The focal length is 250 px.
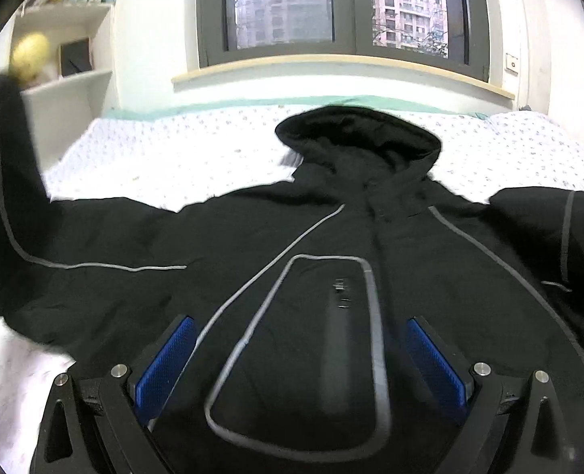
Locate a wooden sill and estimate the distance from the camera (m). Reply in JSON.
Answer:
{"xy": [343, 58], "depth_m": 0.629}

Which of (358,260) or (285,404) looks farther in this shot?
(358,260)

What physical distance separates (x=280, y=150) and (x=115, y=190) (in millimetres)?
346

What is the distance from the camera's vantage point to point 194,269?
0.685 feet

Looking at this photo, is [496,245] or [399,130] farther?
[399,130]

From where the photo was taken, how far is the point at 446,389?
0.06 metres

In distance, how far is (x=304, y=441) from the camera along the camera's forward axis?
99mm

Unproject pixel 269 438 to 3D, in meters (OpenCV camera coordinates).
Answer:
(-0.014, 0.109, 0.101)

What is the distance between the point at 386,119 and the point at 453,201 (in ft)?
0.61

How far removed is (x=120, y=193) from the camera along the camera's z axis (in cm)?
37.8

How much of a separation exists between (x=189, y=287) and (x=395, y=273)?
175 millimetres

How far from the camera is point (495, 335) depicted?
5.24 inches

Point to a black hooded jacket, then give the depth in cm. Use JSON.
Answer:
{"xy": [324, 260], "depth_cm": 21.8}

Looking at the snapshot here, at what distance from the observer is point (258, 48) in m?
0.72

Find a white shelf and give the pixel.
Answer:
(70, 87)

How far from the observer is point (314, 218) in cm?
26.7

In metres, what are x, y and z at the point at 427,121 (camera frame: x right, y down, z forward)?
(0.380, -0.334, 0.570)

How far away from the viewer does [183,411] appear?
0.11 m

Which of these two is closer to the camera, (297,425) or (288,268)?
(297,425)

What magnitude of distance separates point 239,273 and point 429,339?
0.16 m
